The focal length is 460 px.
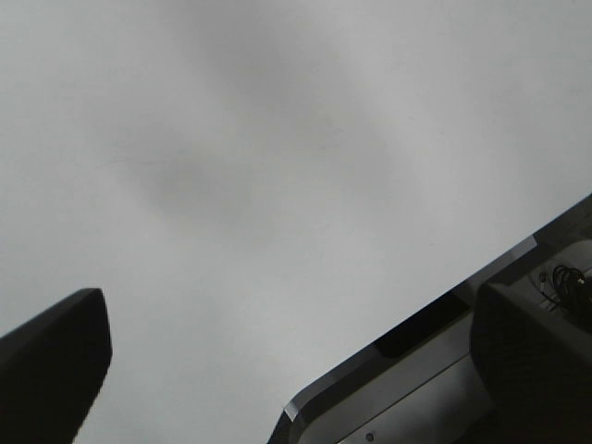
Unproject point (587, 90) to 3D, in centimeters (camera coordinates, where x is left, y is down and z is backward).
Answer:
(-21.5, -8.2, -33.7)

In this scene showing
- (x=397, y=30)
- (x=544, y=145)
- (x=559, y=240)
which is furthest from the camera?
(x=559, y=240)

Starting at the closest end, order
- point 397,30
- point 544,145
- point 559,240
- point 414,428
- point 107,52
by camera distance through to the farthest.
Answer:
point 107,52, point 397,30, point 544,145, point 414,428, point 559,240

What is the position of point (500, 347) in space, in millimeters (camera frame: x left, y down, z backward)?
(-49, 34, -108)

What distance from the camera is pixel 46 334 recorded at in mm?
92

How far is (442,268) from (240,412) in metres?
0.180

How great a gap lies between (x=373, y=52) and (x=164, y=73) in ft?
0.455

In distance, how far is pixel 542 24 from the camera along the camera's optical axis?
0.325m

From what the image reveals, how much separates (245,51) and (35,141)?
143 millimetres

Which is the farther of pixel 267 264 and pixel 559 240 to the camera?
pixel 559 240

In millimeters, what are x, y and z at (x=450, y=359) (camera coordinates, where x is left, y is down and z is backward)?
(-193, 194, -567)

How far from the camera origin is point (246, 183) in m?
0.309

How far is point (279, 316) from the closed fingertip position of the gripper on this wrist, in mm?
212

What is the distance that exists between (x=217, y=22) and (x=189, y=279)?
170 mm

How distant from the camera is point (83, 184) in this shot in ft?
0.966

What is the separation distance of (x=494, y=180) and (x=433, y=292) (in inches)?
3.68

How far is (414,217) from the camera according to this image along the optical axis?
0.331 m

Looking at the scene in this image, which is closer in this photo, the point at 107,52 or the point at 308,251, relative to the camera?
the point at 107,52

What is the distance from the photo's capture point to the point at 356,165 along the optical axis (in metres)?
0.319

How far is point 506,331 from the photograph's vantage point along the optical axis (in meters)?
0.105

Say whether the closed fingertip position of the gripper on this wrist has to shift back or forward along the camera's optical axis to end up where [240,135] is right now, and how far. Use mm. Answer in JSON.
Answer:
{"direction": "forward", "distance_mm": 183}

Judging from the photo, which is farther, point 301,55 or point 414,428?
point 414,428

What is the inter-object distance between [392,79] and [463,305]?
0.400 m

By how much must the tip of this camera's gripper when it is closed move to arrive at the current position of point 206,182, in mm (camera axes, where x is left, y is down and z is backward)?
(58, -45, -184)

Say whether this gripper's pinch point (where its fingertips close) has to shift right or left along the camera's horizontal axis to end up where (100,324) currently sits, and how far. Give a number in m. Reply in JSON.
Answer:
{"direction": "left", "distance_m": 0.048}

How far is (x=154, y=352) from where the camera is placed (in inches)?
12.44

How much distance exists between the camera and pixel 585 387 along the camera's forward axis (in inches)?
3.16
